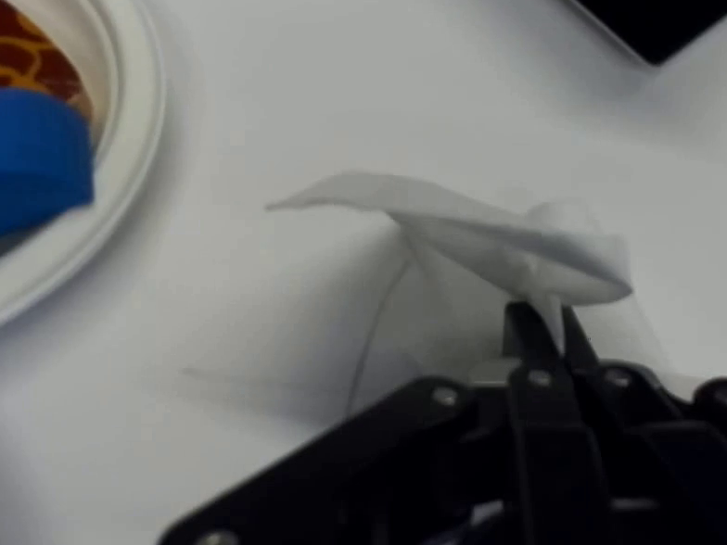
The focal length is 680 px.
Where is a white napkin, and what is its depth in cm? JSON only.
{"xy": [464, 224], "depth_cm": 16.9}
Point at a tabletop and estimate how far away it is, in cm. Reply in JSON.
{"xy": [296, 85], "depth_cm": 21.2}
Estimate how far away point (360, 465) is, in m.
0.101
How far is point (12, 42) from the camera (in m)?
0.184
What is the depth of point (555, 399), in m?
0.121
